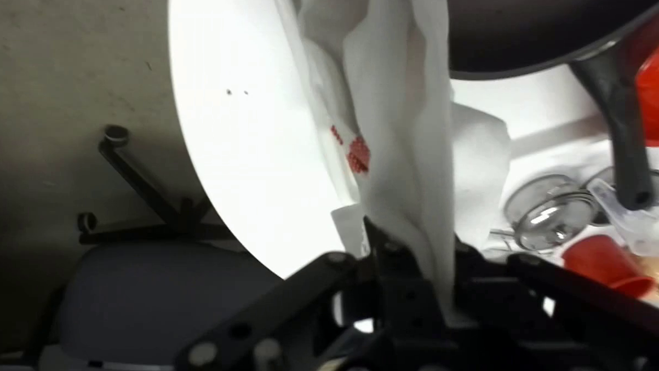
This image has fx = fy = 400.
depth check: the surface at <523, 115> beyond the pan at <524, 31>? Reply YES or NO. YES.
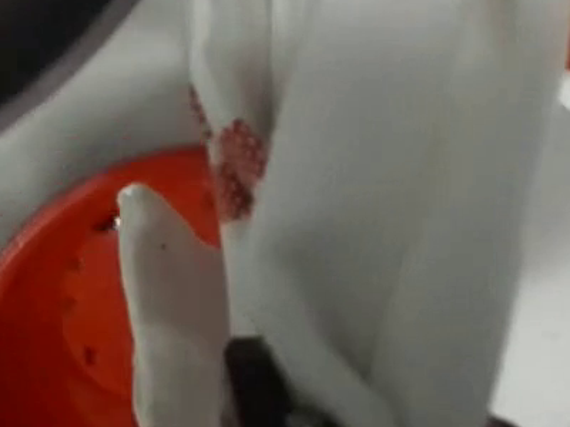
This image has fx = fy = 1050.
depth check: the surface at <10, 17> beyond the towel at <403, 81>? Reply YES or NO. YES.
